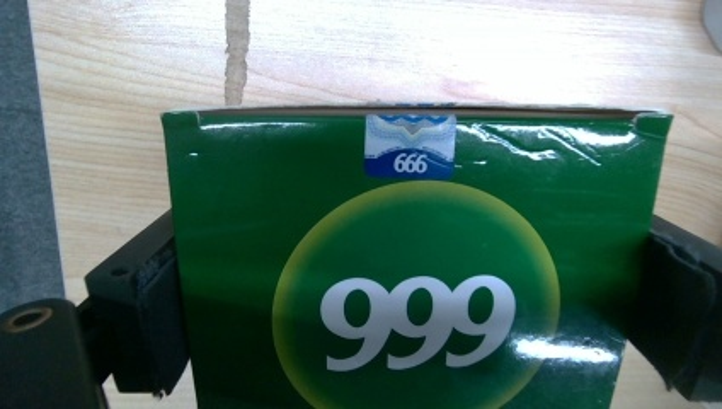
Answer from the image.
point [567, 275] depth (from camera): 7 cm
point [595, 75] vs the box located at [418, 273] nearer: The box located at [418, 273]
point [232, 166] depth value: 6 cm
